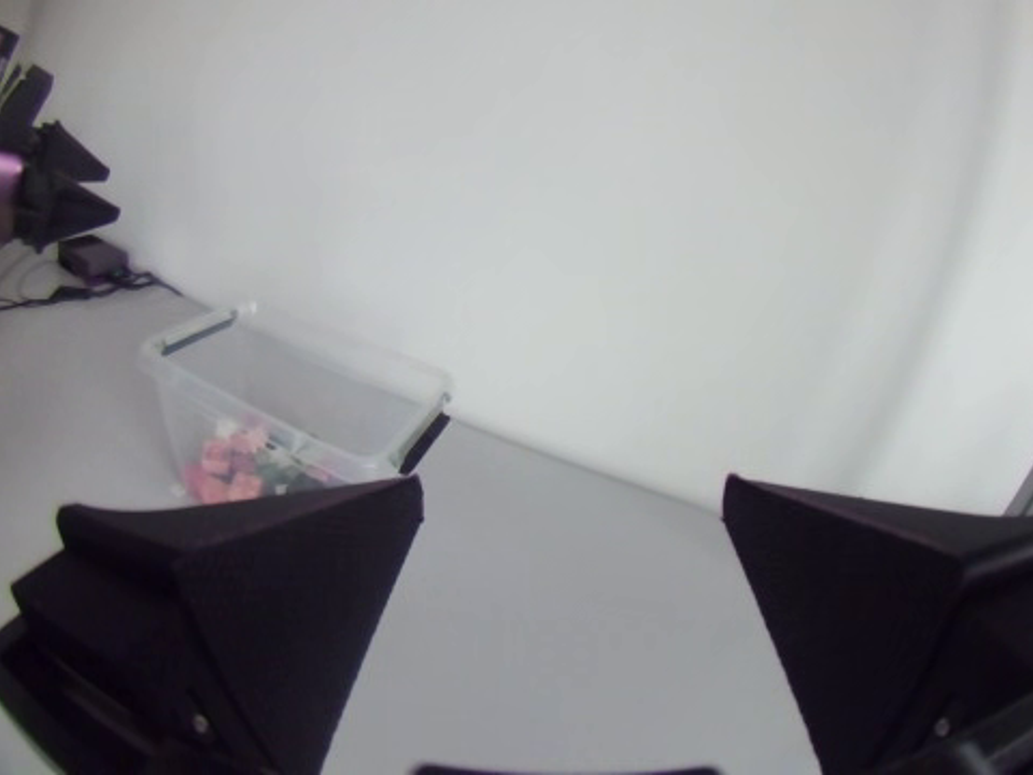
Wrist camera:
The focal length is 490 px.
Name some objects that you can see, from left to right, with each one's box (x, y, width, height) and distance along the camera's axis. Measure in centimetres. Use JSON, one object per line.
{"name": "clear plastic storage box", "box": [140, 306, 310, 198], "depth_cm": 31.1}
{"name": "pink toy", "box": [196, 476, 34, 28], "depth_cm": 38.1}
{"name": "pink toy", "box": [200, 439, 30, 37], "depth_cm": 35.2}
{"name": "pink toy", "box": [228, 474, 35, 28], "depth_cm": 36.8}

